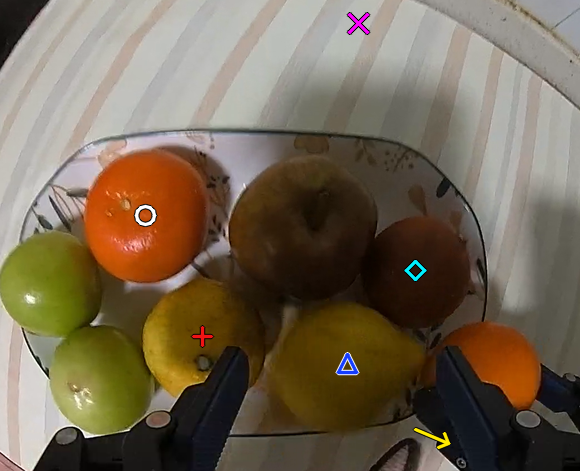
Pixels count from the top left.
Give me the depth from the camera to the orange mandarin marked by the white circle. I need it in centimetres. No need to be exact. 14 cm.
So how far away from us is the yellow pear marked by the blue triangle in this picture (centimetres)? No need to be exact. 12 cm.
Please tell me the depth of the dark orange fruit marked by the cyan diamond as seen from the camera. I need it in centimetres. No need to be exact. 14 cm.
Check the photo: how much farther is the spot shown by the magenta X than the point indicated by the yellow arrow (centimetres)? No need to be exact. 11 cm.
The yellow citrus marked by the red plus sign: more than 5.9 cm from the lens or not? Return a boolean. True
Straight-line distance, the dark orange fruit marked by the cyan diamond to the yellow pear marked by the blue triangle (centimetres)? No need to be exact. 5 cm.
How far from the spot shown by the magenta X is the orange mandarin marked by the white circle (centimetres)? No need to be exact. 20 cm.
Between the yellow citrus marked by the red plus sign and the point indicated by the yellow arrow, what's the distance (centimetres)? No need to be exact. 11 cm.
